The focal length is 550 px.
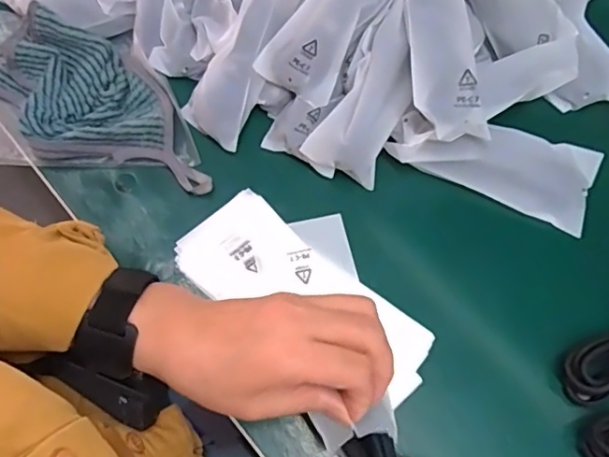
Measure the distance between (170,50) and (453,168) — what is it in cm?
23.9

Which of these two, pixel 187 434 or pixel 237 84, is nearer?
pixel 187 434

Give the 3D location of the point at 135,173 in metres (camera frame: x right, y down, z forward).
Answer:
(-0.133, -0.044, 0.420)

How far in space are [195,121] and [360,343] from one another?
0.754ft

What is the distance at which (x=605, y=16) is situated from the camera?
1.706ft

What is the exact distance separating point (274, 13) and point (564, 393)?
330mm

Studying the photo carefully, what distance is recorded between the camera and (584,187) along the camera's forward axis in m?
0.415

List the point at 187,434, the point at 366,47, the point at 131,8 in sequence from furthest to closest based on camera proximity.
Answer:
the point at 131,8
the point at 366,47
the point at 187,434

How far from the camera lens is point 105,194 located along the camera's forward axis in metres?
0.413

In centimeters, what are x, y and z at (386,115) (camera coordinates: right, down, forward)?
(5.8, -8.3, 40.0)

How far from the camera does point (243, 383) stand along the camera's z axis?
0.948 feet

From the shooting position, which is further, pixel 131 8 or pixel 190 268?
pixel 131 8

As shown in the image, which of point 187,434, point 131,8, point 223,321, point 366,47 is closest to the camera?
point 223,321

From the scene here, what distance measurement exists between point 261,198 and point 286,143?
0.046m

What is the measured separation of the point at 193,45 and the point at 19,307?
9.75 inches

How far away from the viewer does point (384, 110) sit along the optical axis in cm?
39.9

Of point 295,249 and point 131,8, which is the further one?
point 131,8

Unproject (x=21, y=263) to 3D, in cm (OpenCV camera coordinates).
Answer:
(-15.8, 1.9, 29.7)

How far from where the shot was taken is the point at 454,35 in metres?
0.369

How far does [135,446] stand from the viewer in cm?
32.2

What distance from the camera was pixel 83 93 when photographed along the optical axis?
1.398 ft

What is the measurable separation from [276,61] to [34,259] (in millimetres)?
223

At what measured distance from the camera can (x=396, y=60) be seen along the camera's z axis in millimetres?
395
